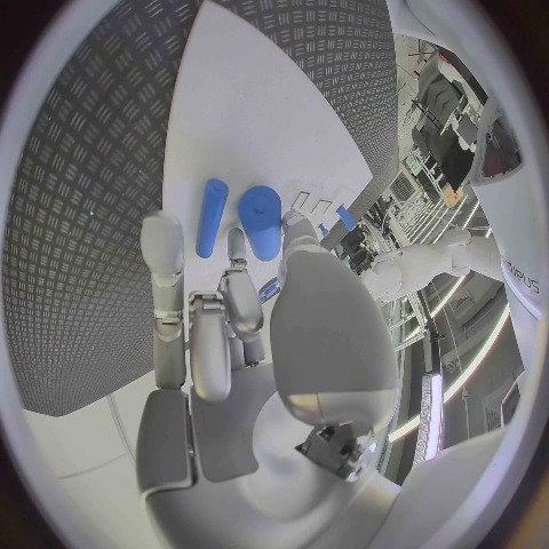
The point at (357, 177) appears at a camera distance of 8.7 inches.
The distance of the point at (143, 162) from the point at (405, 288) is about 20.3 inches.
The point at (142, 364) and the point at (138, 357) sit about 2.1 inches from each other.
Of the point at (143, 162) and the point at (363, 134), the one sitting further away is the point at (363, 134).
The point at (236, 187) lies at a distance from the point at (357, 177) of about 9.0 inches.
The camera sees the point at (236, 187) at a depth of 4.0 inches.
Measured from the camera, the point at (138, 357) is 8.0 inches away.
